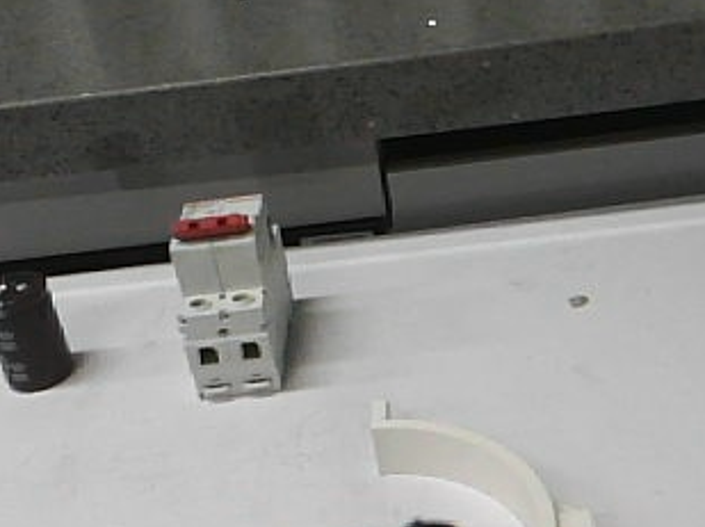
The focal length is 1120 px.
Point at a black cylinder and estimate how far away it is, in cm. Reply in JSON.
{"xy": [17, 304], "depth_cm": 47.8}
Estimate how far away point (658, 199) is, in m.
0.582
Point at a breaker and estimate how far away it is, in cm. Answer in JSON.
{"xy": [229, 263], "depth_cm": 45.6}
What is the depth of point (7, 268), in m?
0.603
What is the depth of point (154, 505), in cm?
41.6
